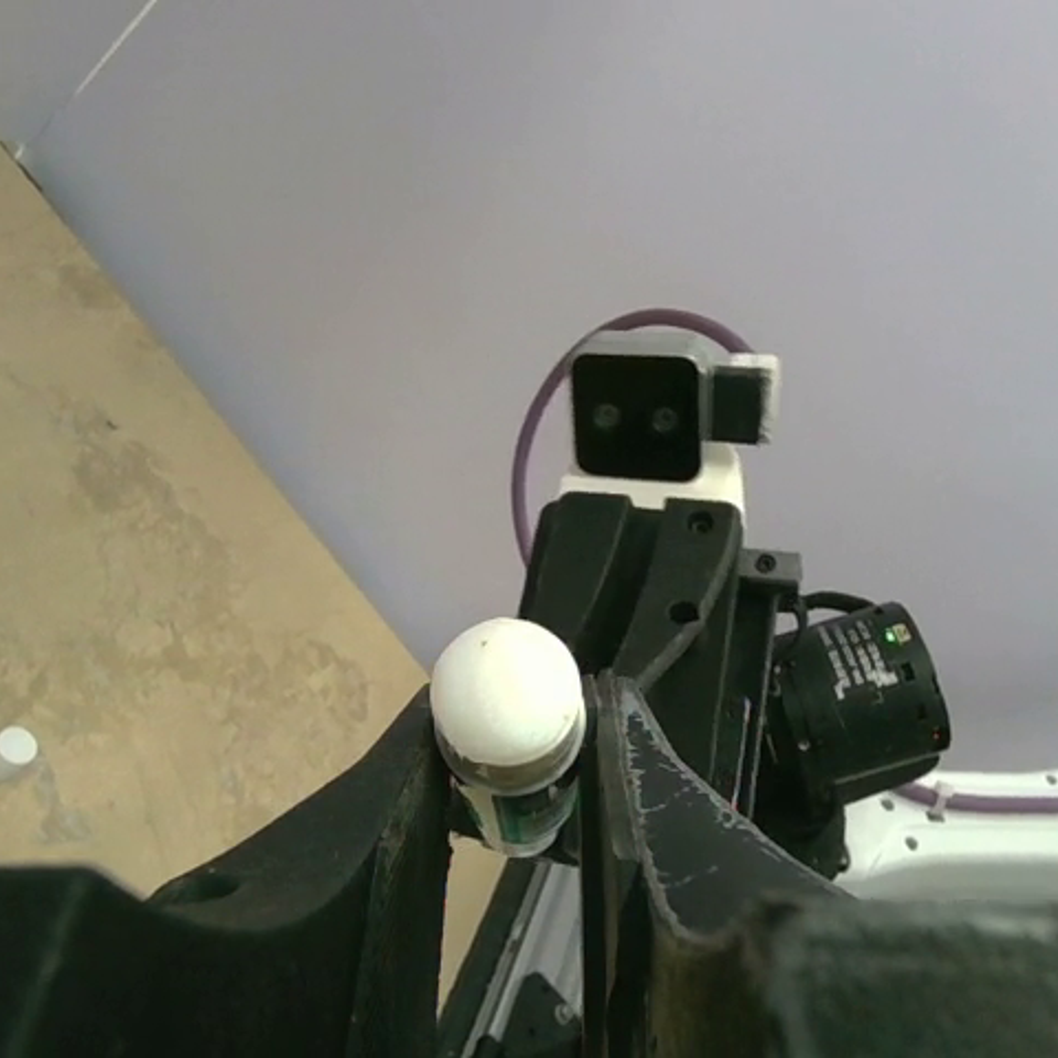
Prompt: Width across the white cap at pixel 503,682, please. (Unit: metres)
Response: 0.018 m

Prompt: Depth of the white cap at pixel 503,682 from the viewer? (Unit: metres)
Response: 0.109 m

